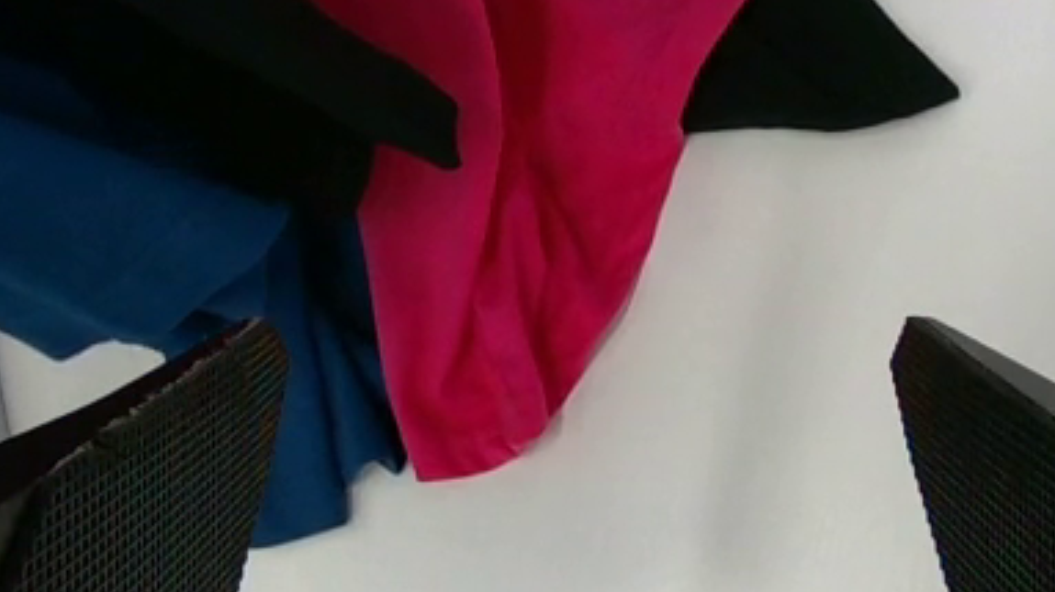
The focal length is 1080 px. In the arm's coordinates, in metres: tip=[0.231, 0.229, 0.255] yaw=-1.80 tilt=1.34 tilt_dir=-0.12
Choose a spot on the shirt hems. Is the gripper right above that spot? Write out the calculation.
Shirt hems: at (527, 172)
Going straight down, the gripper lands at: (911, 554)
Gap right in the image ≈ -0.123 m
Gap up in the image ≈ 0.150 m
Image right, in the arm's axes = (cos(yaw), sin(yaw)) = (cos(-1.80), sin(-1.80)) = (-0.227, -0.974)
Image up, in the arm's axes = (-sin(yaw), cos(yaw)) = (0.974, -0.227)
Move = gap right × image right + gap up × image up = -0.123 × (-0.227, -0.974) + 0.150 × (0.974, -0.227) = (0.174, 0.086) m
Goal = tip + move = (0.231, 0.229) + (0.174, 0.086) = (0.405, 0.315) m
Distance to move = √(0.174² + 0.086²) = 0.194 m
Lined up (within 0.02 m)? 0.194 ≥ 0.02, so no
